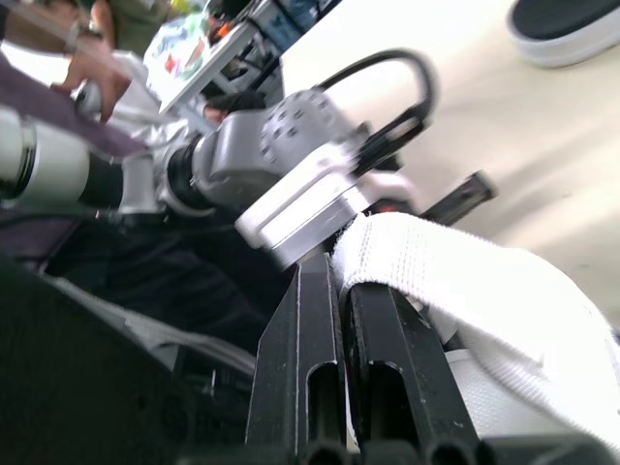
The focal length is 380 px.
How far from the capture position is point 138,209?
12.26 inches

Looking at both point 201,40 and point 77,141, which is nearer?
point 77,141

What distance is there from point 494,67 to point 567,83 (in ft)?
0.222

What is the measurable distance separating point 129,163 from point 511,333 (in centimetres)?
32.2

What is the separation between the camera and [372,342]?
0.210 ft

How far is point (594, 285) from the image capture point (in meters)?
0.186

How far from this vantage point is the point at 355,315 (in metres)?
0.069

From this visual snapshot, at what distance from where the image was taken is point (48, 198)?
272 millimetres

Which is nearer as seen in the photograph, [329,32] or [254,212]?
[254,212]

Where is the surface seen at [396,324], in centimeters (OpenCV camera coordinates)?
(1.5, 1.6, 6.7)

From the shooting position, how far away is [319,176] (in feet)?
0.440

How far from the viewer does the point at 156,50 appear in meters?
1.301

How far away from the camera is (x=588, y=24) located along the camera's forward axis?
0.234 meters

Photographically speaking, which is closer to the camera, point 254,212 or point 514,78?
point 254,212

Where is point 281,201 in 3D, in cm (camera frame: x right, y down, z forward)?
(-1.1, -1.2, 13.5)

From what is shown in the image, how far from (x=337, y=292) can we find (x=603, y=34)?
0.270m

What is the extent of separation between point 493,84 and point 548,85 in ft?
0.144
